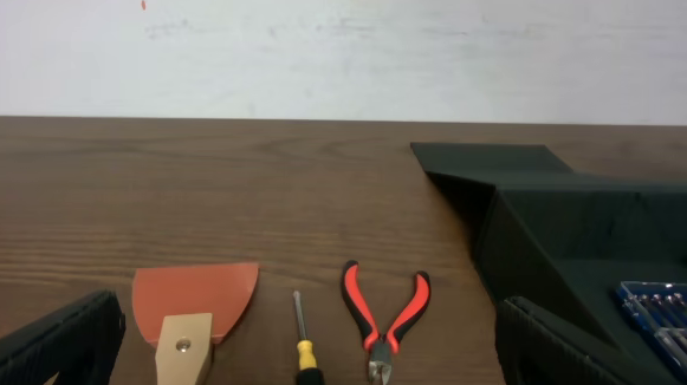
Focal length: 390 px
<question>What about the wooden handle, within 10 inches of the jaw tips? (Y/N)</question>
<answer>Y</answer>
